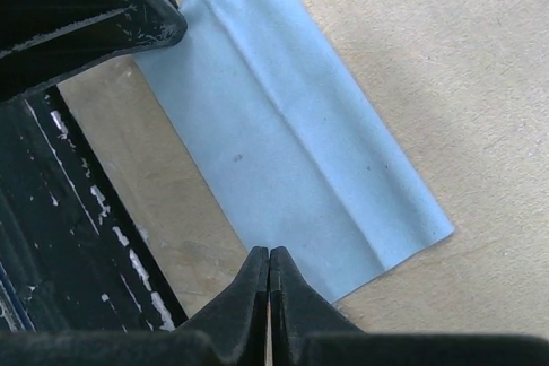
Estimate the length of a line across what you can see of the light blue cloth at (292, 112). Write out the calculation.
Physical size ≈ 6.7 cm
Endpoints: (202, 174), (349, 75)
Apparent size = √((349 − 202)² + (174 − 75)²) = 177 px
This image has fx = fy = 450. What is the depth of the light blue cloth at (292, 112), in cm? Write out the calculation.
Depth = focal length × physical size ÷ apparent size = 450 × 6.7 ÷ 177 = 17.0 cm
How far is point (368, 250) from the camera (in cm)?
15.8
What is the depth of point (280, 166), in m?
0.17
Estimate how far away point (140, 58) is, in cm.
18.1
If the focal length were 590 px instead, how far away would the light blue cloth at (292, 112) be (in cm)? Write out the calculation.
Depth = focal length × physical size ÷ apparent size = 590 × 6.7 ÷ 177 = 22.3 cm
